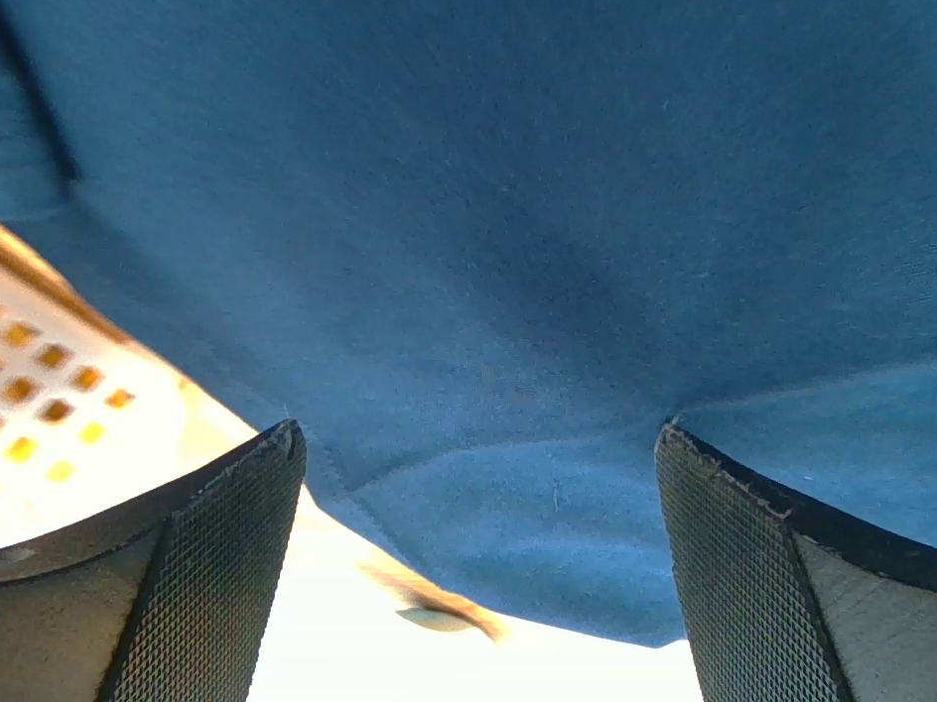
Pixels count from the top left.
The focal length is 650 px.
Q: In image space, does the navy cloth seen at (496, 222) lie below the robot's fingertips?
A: No.
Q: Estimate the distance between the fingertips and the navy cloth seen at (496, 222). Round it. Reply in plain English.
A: I'd put it at 0.05 metres.
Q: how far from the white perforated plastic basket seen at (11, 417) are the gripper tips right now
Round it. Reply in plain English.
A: About 0.13 metres from the white perforated plastic basket seen at (11, 417).
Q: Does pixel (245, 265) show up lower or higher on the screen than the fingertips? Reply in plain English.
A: In the camera image, pixel (245, 265) appears higher than the fingertips.
